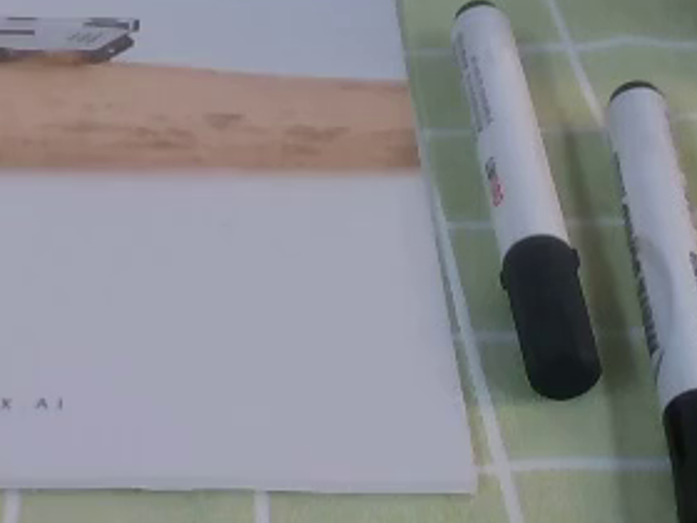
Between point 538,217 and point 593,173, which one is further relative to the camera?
point 593,173

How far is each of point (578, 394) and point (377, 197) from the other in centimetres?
8.1

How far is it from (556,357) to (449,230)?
59 millimetres

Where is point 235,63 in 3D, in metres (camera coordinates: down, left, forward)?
(-0.055, 0.032, 0.422)

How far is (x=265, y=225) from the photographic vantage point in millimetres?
364

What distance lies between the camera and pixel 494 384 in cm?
32.3

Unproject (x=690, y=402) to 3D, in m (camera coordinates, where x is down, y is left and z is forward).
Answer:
(0.028, -0.067, 0.302)

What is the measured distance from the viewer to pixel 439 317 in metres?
0.34

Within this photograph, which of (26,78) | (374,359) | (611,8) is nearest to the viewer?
(374,359)

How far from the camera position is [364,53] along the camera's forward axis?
427 mm

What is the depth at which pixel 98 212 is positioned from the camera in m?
0.36

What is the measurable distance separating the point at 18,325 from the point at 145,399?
0.126 feet

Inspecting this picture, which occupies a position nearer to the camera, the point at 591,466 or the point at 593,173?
the point at 591,466

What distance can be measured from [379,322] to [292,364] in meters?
0.02

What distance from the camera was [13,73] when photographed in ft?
1.36

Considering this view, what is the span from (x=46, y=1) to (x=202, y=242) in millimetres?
126

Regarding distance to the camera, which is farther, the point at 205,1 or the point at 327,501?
the point at 205,1

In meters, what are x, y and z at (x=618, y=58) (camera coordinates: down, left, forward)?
(-0.056, -0.074, 0.430)

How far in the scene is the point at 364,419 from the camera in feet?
1.03

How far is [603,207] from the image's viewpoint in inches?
14.72

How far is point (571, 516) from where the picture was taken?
0.29 metres

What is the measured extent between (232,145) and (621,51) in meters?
0.12

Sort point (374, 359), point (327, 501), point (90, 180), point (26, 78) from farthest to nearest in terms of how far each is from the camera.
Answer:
point (26, 78) → point (90, 180) → point (374, 359) → point (327, 501)
